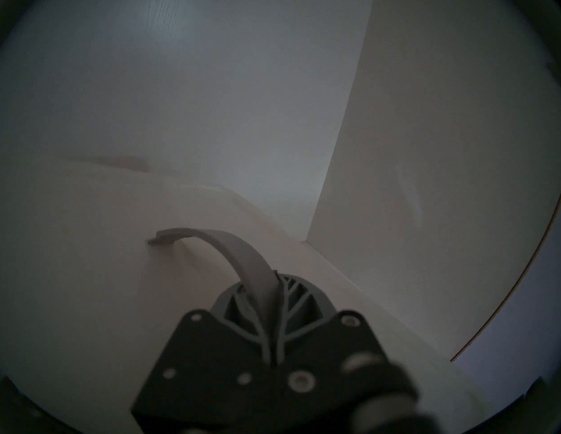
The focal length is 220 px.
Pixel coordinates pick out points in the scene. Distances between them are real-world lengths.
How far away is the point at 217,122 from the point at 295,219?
1.218 feet

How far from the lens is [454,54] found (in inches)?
12.86

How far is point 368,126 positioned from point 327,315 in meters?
0.548

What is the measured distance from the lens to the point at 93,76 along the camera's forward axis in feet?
0.864

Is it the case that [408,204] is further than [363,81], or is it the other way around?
[363,81]

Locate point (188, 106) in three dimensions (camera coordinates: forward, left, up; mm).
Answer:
(369, 167, 200)

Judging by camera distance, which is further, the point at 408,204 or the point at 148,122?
the point at 408,204

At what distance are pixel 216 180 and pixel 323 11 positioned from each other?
442 mm

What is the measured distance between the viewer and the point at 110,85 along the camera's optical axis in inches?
11.23

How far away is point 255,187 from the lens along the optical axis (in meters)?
0.540

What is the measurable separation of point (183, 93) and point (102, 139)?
160 mm

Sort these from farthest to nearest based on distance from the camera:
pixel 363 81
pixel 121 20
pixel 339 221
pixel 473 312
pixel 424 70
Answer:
pixel 339 221 → pixel 363 81 → pixel 424 70 → pixel 473 312 → pixel 121 20

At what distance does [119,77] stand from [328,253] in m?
0.659

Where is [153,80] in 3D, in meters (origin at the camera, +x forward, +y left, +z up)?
(0.318, 0.210, 0.226)

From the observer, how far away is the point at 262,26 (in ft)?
1.180

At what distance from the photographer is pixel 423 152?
42.3cm

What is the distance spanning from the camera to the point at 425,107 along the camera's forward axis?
0.403 meters

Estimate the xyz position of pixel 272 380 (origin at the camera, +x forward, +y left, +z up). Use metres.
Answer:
(0.051, 0.002, -0.041)

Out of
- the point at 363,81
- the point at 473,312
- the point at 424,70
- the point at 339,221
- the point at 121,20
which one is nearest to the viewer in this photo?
the point at 121,20

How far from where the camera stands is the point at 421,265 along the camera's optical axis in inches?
17.74

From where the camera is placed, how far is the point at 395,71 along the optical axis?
0.439 m

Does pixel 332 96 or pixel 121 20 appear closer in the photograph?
pixel 121 20

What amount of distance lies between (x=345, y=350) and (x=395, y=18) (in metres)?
0.652
